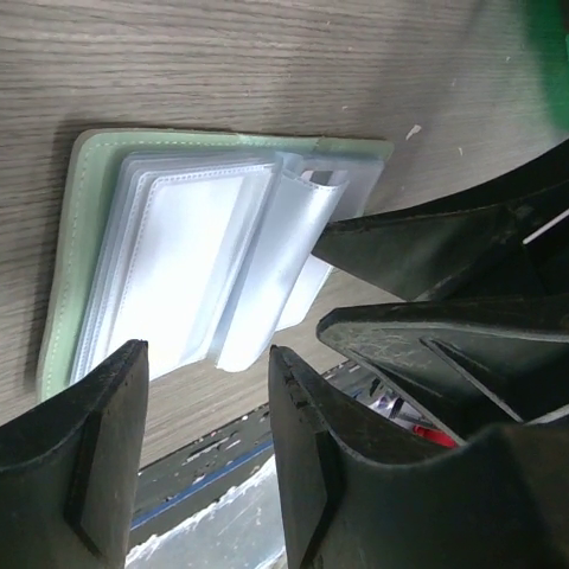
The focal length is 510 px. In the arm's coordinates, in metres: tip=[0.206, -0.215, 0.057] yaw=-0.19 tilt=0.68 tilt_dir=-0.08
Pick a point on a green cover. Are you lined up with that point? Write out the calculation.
Green cover: at (101, 148)
Going straight down, the gripper lands at: (143, 285)
Offset right in the image ≈ -0.003 m
Offset up in the image ≈ 0.049 m
Image right, in the arm's axes = (cos(yaw), sin(yaw)) = (cos(-0.19), sin(-0.19)) = (0.982, -0.189)
Image up, in the arm's axes = (-sin(yaw), cos(yaw)) = (0.189, 0.982)
Move = offset right * image right + offset up * image up = -0.003 * (0.982, -0.189) + 0.049 * (0.189, 0.982) = (0.006, 0.049) m
New position = tip + move = (0.206, -0.215) + (0.006, 0.049) = (0.212, -0.166) m
Length of the move = sqrt(0.006^2 + 0.049^2) = 0.049 m
Lined up (within 0.02 m)? 0.049 >= 0.02, so no
